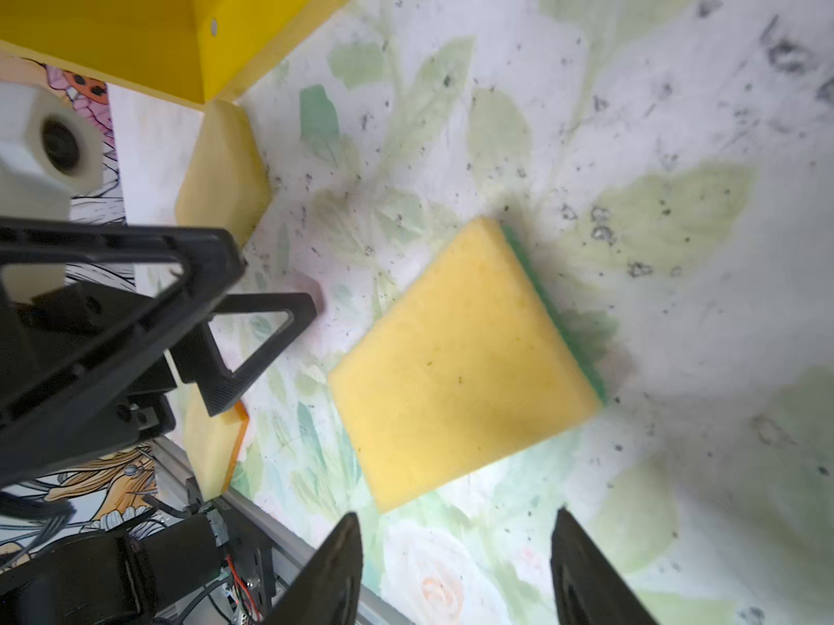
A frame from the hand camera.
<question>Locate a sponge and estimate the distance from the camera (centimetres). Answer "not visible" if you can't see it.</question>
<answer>column 463, row 367, 12 centimetres</answer>
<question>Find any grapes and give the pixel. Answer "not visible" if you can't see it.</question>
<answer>not visible</answer>
